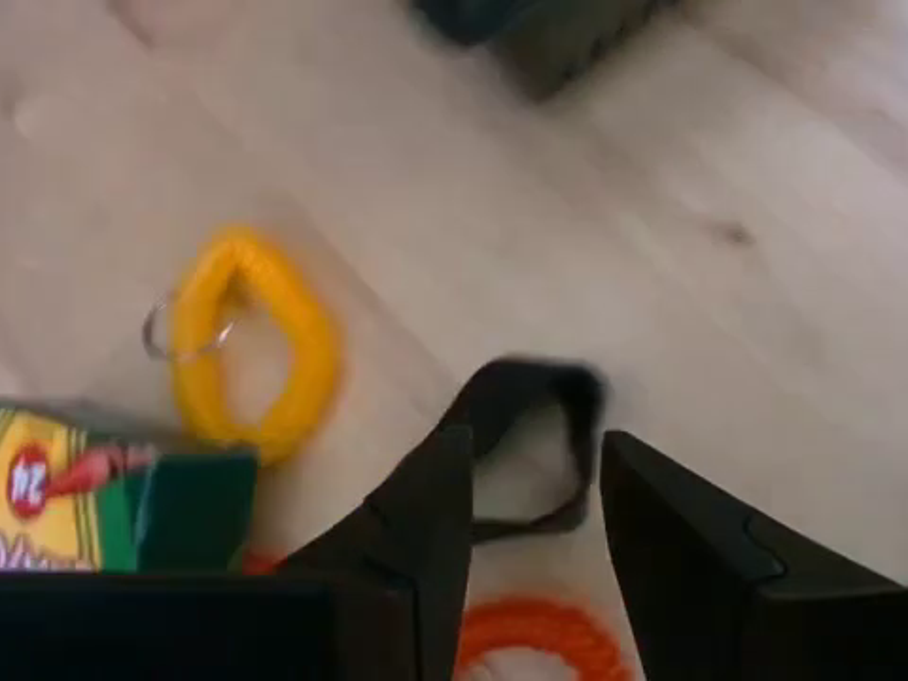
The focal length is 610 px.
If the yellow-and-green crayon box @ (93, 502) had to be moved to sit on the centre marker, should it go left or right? Right
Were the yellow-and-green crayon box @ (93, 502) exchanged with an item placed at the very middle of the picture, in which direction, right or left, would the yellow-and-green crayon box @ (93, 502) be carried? Right
